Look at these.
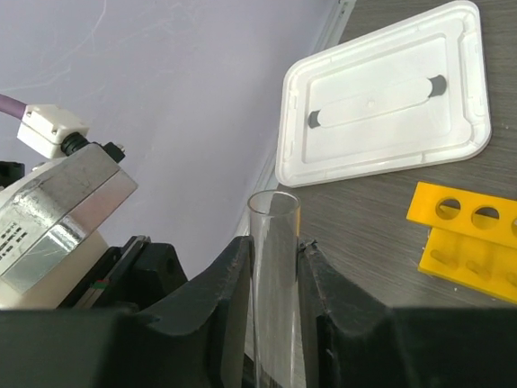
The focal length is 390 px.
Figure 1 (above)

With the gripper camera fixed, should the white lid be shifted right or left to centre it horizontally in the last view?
left
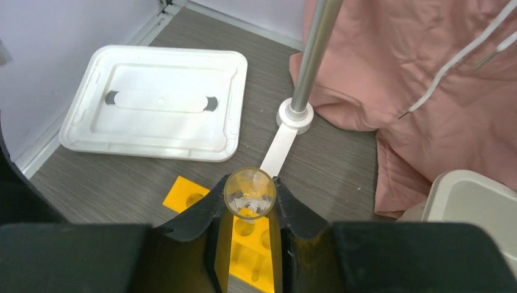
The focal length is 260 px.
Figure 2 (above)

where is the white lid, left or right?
left
